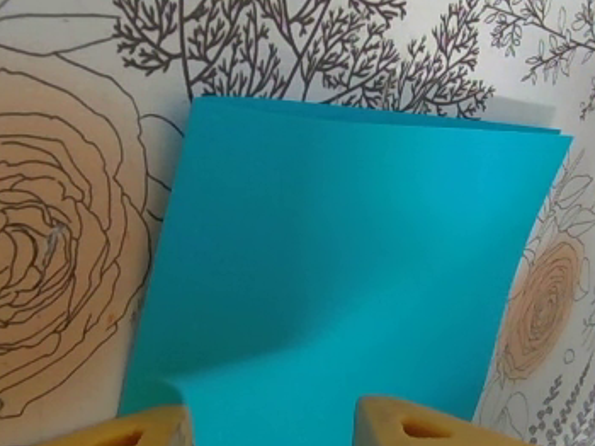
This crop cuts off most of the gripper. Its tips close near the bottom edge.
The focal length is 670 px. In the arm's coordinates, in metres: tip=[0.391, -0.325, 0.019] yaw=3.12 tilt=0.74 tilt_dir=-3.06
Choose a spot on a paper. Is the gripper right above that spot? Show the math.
Paper: at (340, 245)
Where the gripper would land: (232, 403)
Error right in the image ≈ 0.022 m
Error up in the image ≈ 0.019 m
Image right, in the arm's axes = (cos(yaw), sin(yaw)) = (cos(3.12), sin(3.12)) = (-1.000, 0.022)
Image up, in the arm's axes = (-sin(yaw), cos(yaw)) = (-0.022, -1.000)
Move = error right · image right + error up · image up = 0.022 · (-1.000, 0.022) + 0.019 · (-0.022, -1.000) = (-0.022, -0.019) m
New position = tip + move = (0.391, -0.325) + (-0.022, -0.019) = (0.369, -0.344) m
Distance to move = √((-0.022)² + (-0.019)²) = 0.029 m
Lined up (within 0.02 m)? 0.029 ≥ 0.02, so no
